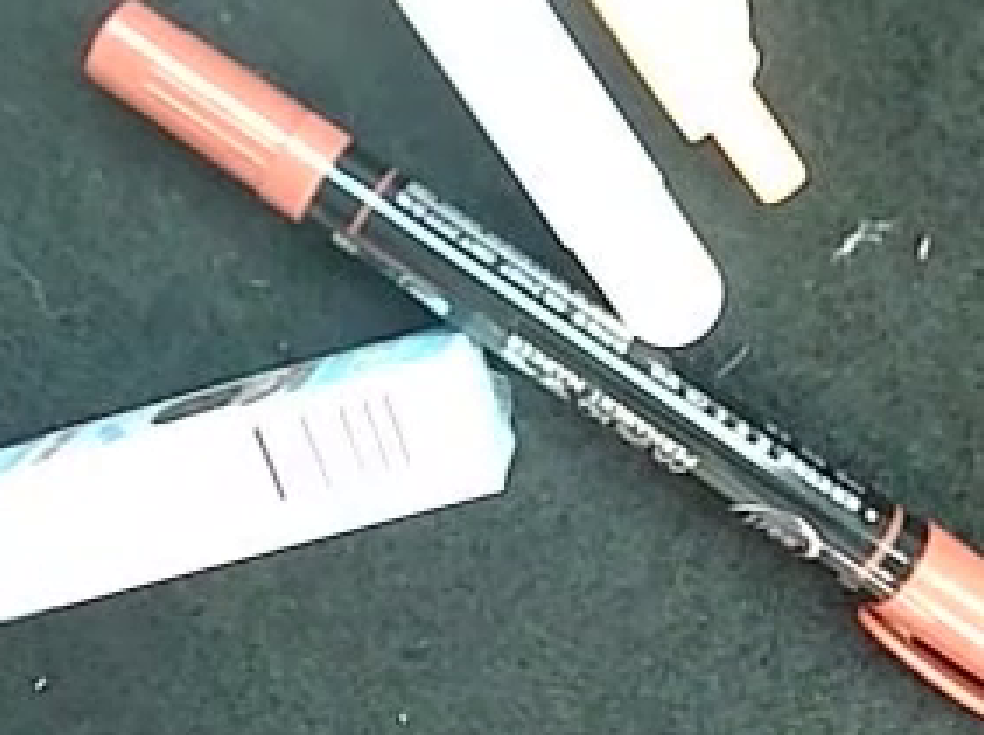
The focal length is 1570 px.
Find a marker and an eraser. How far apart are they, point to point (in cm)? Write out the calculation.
Marker: at (954, 614), depth ~ 19.1 cm
Eraser: at (393, 428), depth ~ 17.5 cm
Difference in the image plane ~ 6.8 cm
Depth difference = 19.1 - 17.5 = 1.6 cm
Straight-line distance = sqrt(difference in the image plane**2 + depth difference**2) = sqrt(6.8**2 + 1.6**2) = 7.0 cm
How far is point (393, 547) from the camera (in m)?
0.197
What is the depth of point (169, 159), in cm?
18.1
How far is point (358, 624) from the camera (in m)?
0.201
